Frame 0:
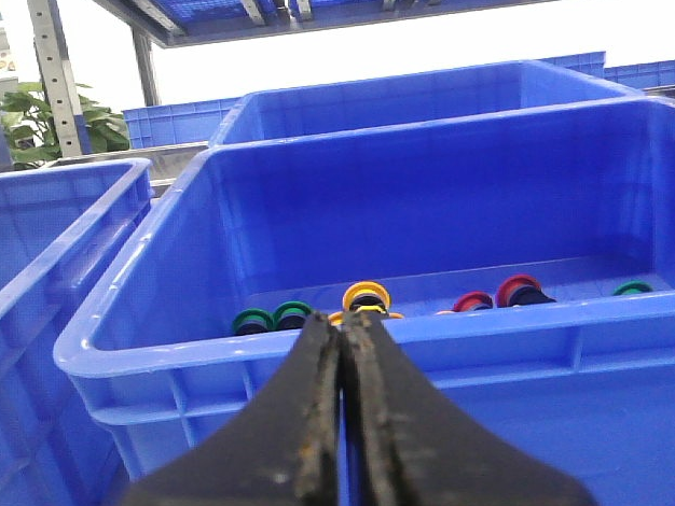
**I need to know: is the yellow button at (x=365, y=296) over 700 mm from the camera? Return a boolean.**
False

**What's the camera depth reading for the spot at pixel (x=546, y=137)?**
490 mm

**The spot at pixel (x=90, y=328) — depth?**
237 mm

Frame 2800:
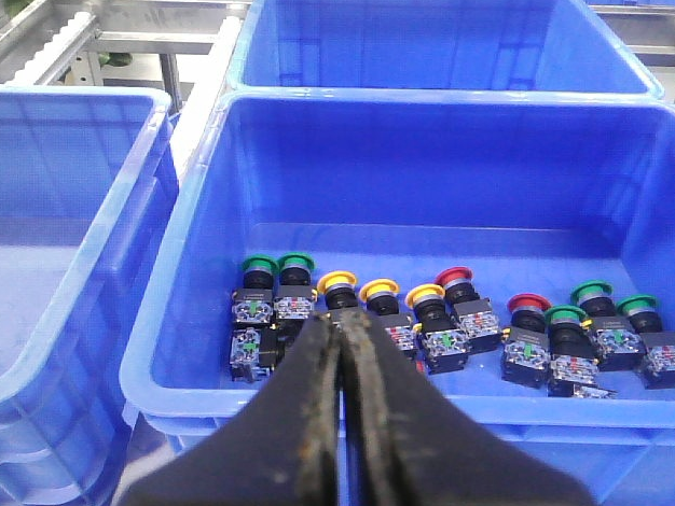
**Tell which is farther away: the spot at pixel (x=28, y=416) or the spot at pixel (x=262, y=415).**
The spot at pixel (x=28, y=416)

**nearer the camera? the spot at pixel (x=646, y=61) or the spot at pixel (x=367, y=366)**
The spot at pixel (x=367, y=366)

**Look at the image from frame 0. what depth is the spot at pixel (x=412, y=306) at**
506 mm

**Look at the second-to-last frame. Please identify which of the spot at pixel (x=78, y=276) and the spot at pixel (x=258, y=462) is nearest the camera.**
The spot at pixel (x=258, y=462)

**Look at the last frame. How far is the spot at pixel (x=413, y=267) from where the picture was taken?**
554 mm

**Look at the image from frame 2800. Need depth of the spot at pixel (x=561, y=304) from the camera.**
483 mm

